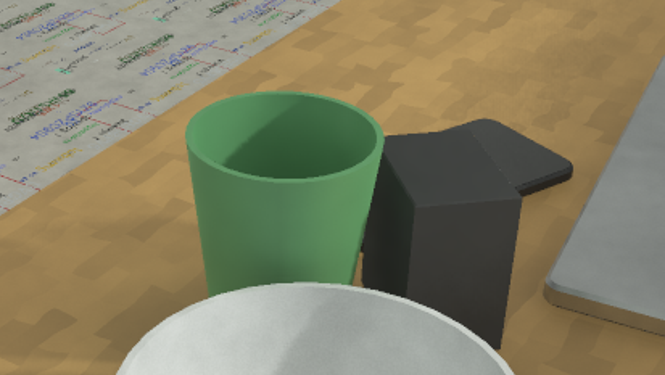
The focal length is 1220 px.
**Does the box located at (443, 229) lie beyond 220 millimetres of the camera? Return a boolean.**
true

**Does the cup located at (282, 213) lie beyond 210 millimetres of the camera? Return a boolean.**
true

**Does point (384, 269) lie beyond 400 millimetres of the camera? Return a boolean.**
true

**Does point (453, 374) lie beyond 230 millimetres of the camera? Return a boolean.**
true

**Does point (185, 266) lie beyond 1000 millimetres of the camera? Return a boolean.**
false

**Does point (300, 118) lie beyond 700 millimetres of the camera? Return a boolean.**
false

